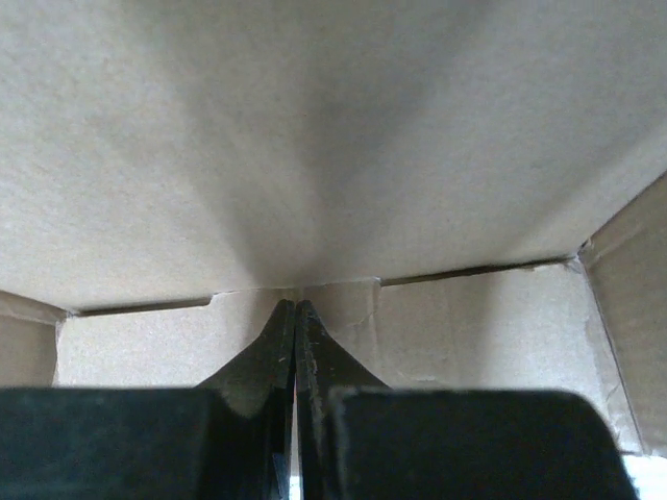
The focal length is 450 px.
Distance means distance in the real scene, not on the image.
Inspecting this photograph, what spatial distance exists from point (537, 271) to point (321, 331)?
0.081 metres

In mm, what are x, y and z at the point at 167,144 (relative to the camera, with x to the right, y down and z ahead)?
(-30, -19, 80)

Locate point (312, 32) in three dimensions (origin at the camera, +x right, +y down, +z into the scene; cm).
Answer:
(-0.3, -3.0, 6.2)

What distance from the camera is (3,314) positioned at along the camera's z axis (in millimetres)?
142

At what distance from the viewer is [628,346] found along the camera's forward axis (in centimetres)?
13.8

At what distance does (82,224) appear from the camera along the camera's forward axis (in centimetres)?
10.4

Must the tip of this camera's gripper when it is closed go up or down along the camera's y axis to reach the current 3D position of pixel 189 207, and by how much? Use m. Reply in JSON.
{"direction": "up", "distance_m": 0.030}

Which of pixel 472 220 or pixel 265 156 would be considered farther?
pixel 472 220

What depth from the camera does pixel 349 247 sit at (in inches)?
5.16

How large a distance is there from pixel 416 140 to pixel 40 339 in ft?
0.497

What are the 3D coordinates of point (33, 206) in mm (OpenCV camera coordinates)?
(-67, -10, 95)

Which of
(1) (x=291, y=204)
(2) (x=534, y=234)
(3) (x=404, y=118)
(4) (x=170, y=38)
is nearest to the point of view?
(4) (x=170, y=38)

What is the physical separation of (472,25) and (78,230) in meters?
0.096

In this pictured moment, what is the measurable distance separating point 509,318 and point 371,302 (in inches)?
1.75

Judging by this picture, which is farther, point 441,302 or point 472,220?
point 441,302

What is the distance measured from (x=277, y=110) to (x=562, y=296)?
0.117 m

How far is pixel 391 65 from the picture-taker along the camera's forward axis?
0.069m

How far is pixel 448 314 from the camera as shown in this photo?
0.152 meters

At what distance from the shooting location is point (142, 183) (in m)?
0.091

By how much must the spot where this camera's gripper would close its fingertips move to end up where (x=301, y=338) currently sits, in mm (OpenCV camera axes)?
(5, 1, -42)

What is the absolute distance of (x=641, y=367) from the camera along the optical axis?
13.5 cm

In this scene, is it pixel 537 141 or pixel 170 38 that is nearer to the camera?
pixel 170 38

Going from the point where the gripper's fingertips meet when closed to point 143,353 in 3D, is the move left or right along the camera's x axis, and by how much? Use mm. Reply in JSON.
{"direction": "left", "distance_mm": 58}

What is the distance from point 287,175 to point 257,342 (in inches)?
1.52

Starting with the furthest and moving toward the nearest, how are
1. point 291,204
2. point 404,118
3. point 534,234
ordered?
point 534,234, point 291,204, point 404,118

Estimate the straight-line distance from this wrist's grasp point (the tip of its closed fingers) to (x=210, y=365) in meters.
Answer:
0.039

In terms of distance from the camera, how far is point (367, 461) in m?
0.030
